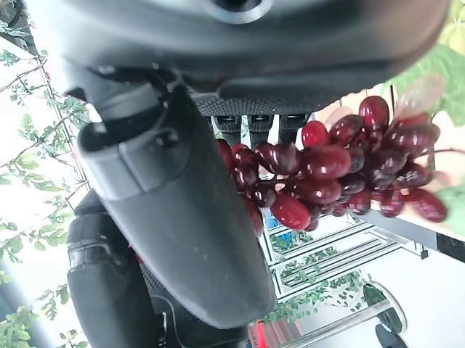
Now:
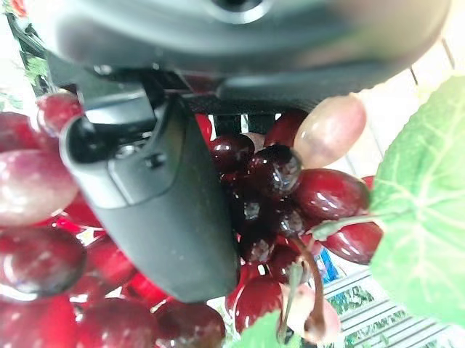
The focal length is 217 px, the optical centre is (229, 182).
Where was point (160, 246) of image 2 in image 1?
moved
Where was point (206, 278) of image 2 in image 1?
moved
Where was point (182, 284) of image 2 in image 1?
moved
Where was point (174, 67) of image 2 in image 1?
on the gripper
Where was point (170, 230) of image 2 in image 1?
moved
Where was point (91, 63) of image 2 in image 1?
on the gripper
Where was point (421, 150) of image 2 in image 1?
out of view
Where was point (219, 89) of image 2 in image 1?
on the gripper
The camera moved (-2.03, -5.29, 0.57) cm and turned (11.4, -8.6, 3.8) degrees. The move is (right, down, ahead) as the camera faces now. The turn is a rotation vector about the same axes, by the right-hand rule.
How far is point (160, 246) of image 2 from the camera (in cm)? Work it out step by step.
Same point in image 1: it moved, so can't triangulate
Depth ≈ 6.4 cm
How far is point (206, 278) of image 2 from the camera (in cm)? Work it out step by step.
Same point in image 1: it moved, so can't triangulate
Depth ≈ 7.6 cm
